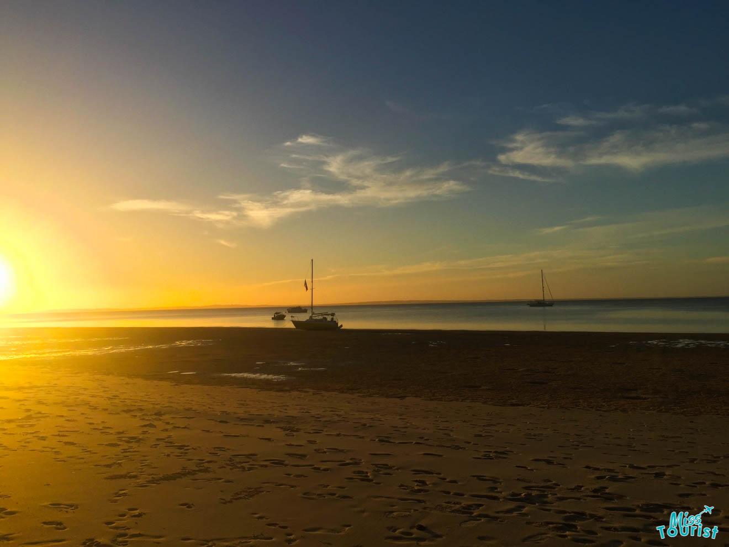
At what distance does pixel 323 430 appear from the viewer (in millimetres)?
11203

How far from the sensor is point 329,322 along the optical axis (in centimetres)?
6053

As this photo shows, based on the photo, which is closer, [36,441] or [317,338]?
[36,441]

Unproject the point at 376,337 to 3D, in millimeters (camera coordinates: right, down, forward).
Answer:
(1171, 6064, 46469)

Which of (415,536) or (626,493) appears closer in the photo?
(415,536)

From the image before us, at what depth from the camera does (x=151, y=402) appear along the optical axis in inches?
591

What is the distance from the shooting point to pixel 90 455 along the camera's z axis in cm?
893

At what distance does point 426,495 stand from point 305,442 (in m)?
3.62

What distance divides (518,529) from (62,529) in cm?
537

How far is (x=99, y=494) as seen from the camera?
6.93 m

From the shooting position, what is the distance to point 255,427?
11.5 m

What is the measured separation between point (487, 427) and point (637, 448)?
3.15m

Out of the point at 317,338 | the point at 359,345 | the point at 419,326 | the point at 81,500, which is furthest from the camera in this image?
the point at 419,326

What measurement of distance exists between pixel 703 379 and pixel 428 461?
16394mm

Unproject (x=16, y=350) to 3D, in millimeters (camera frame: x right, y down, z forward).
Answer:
(-27832, 6114, 39406)

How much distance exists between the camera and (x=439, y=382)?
795 inches

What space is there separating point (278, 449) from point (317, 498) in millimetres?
2773

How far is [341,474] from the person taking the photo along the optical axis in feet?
26.1

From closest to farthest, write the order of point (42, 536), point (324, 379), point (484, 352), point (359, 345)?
point (42, 536) → point (324, 379) → point (484, 352) → point (359, 345)

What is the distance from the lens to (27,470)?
8.01 m

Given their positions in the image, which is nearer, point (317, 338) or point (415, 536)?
point (415, 536)

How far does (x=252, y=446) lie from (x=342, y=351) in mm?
25022

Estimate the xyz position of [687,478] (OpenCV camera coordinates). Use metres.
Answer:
(5.08, 3.22, 7.77)
